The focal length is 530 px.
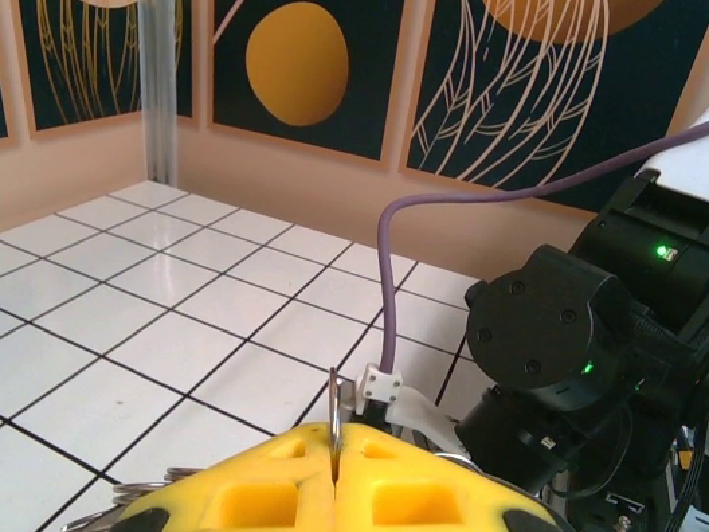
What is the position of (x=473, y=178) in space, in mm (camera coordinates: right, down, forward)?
(167, -124, 760)

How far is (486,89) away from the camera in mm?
709

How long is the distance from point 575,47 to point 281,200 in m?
0.483

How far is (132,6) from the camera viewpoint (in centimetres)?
80.9

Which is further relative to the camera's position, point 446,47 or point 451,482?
point 446,47

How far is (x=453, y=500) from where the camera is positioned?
6.9 cm

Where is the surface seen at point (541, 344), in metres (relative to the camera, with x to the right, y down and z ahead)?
(0.084, 0.035, 0.243)

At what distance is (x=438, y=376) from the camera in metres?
0.540

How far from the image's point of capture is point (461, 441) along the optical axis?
321 mm

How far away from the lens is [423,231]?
81.2 cm

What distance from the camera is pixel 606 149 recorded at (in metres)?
0.681

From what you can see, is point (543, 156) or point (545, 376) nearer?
point (545, 376)

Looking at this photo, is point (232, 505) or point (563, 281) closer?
point (232, 505)

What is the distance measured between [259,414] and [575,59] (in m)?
0.554

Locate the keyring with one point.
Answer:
(335,403)

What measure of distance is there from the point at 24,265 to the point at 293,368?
363 millimetres

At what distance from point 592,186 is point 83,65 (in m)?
0.739

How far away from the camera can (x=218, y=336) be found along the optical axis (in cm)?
54.5
